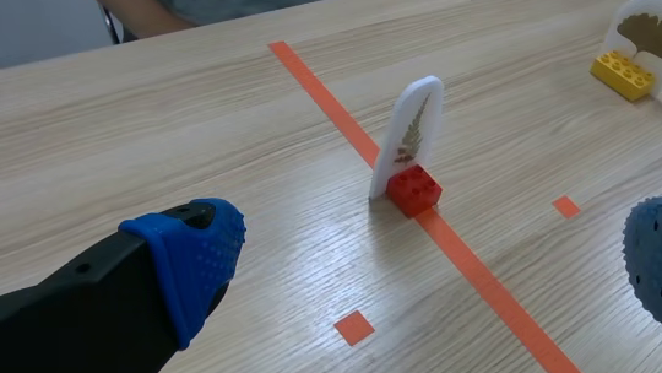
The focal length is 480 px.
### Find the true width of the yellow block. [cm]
Best guess: 3.8 centimetres.

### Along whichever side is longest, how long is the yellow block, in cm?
Looks like 6.6 centimetres.

